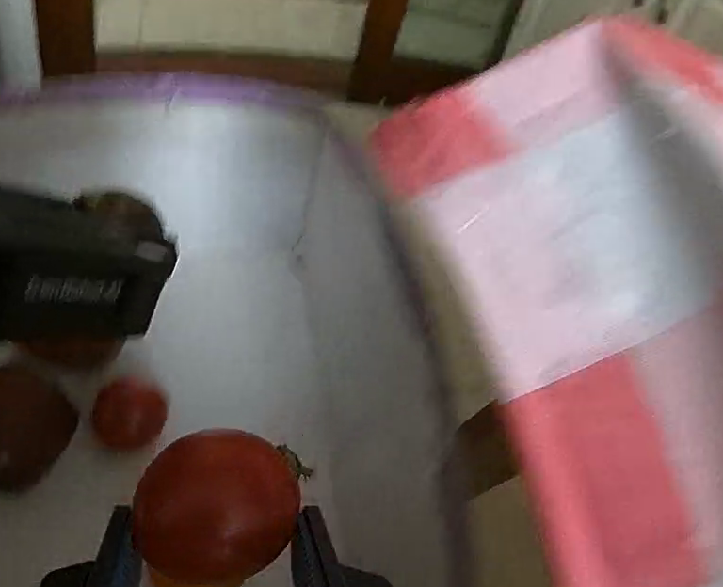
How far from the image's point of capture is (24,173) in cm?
28.6

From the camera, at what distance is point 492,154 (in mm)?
154

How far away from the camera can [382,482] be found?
0.238m

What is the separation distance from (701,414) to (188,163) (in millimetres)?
285

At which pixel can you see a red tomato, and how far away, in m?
(217, 507), 0.100 m

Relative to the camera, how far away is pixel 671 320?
0.127 meters

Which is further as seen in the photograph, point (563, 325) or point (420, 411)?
point (420, 411)

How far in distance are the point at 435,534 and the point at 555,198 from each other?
11.9cm

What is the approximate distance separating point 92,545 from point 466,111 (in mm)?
235

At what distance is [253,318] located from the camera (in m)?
0.334

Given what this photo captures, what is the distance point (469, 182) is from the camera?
0.151 metres

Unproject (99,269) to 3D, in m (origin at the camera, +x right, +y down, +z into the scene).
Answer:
(-0.044, -0.005, 0.092)

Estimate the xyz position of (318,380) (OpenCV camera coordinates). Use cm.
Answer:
(-2.4, 4.8, 31.9)

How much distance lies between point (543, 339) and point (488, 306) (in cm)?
1.6

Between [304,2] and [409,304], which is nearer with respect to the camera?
[409,304]

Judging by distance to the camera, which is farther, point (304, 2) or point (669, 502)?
point (304, 2)

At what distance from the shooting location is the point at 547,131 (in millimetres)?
154

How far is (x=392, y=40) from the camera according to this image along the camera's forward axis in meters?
1.406
